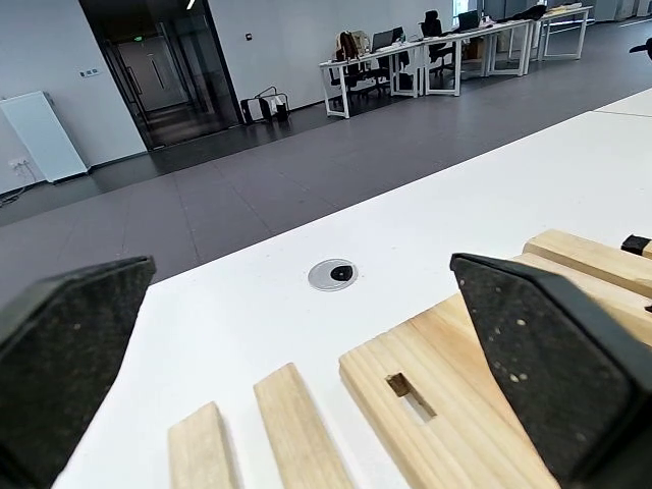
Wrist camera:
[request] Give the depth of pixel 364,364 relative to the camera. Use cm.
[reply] Approximately 22.9 cm.
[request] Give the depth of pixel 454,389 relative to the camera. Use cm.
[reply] Approximately 19.9 cm.
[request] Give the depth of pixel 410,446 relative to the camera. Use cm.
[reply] Approximately 17.8 cm.
